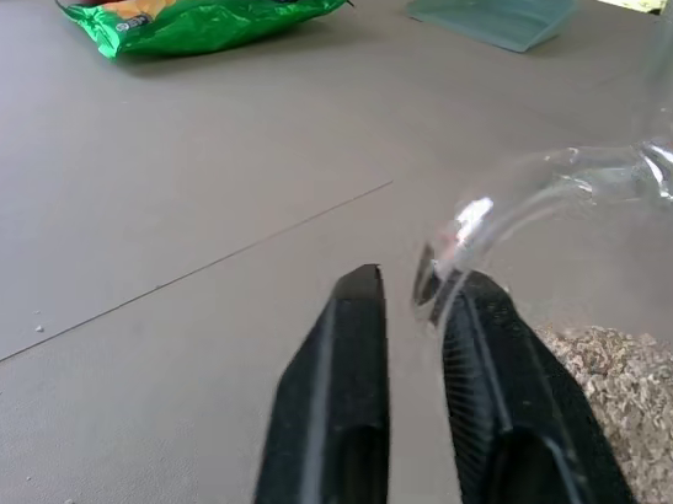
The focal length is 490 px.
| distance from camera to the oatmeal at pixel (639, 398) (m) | 0.141 |
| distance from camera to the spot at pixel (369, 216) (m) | 0.218 |
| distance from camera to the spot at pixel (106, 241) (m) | 0.198 |
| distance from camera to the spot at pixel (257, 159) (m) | 0.251 |
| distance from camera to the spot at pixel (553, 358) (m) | 0.067 |
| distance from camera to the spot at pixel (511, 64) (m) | 0.388 |
